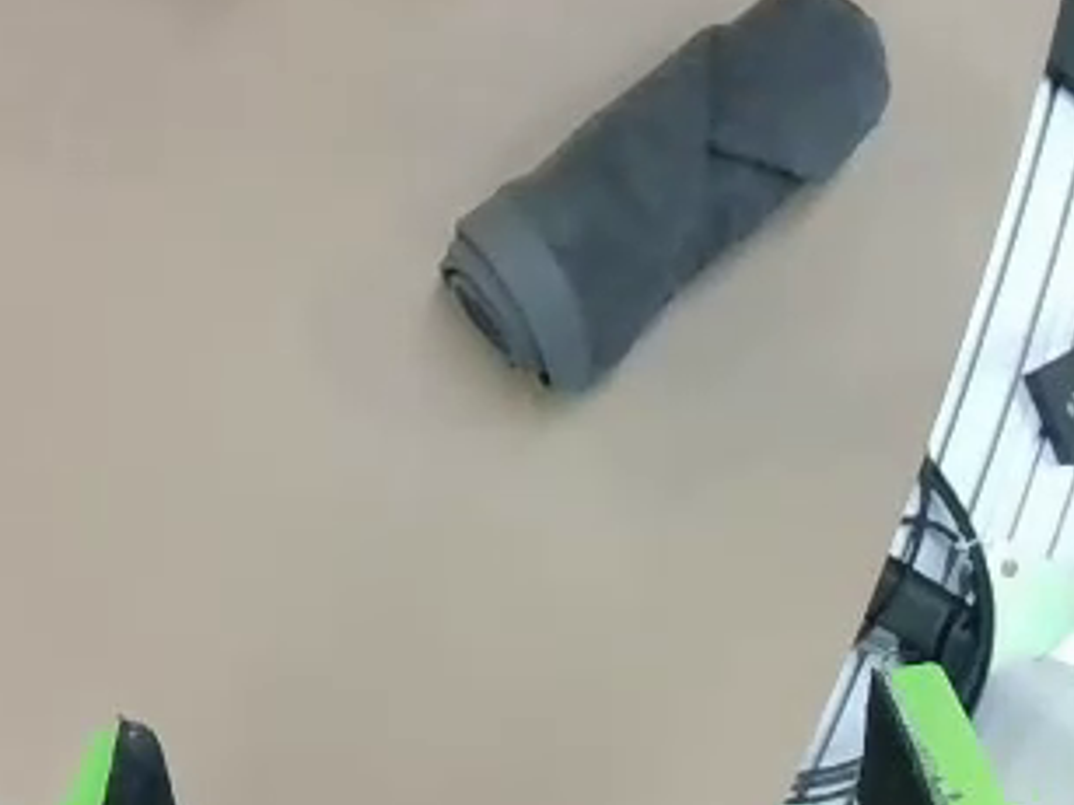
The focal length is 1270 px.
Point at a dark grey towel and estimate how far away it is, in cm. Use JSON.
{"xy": [585, 246], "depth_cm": 46.6}
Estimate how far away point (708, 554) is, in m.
0.531
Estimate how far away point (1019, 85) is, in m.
0.555
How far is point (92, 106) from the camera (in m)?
0.557
